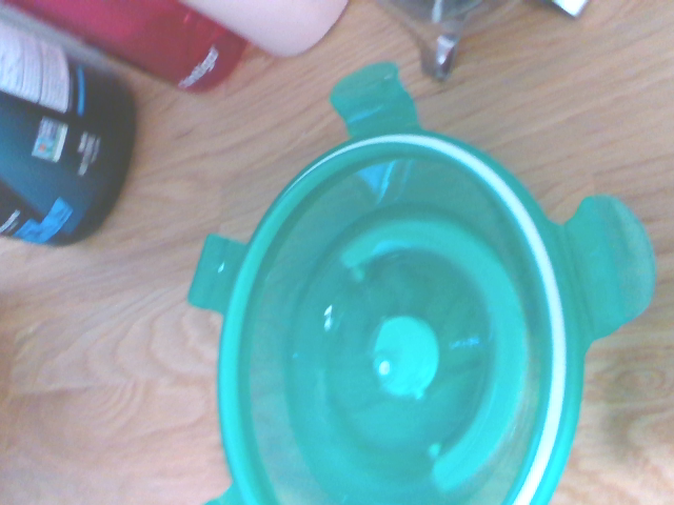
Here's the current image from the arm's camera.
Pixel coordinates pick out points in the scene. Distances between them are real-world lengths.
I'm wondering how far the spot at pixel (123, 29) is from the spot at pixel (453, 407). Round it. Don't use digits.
twenty-three centimetres

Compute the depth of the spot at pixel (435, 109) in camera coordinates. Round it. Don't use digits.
twenty-six centimetres

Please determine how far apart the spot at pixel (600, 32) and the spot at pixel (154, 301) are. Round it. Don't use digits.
twenty-seven centimetres

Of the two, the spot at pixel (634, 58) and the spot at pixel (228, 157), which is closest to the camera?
the spot at pixel (634, 58)

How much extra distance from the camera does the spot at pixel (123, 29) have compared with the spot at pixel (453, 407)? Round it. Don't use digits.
nine centimetres

